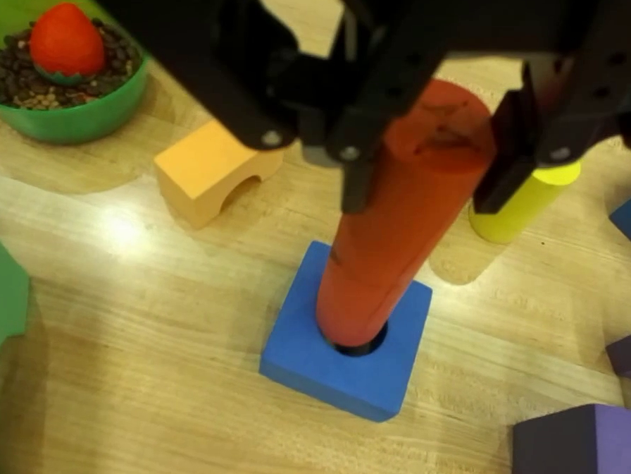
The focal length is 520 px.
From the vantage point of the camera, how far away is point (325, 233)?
41.4 cm

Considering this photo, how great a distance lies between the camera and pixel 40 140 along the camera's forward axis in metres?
0.418

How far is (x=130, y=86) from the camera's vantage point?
39.4 cm

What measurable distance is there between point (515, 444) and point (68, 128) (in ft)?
1.280

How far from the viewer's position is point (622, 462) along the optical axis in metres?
0.263

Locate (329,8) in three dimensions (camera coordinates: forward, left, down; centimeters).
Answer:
(56.0, -1.5, -24.7)

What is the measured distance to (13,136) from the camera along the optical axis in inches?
16.63

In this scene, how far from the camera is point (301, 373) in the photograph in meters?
0.307

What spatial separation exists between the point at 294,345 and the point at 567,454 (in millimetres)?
165

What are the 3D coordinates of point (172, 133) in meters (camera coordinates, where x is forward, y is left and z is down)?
(0.436, 0.121, -0.087)

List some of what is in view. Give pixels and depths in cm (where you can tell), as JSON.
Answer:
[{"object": "red cylinder", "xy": [382, 249]}, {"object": "square blue block", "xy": [346, 376], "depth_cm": 30.9}, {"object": "orange arch block", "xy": [205, 163], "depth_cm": 36.6}, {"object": "yellow cylinder", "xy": [516, 211]}]

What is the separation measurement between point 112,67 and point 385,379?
32.9cm

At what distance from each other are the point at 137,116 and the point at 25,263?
0.152 meters

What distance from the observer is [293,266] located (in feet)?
1.298

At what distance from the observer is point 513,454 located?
34.8 cm
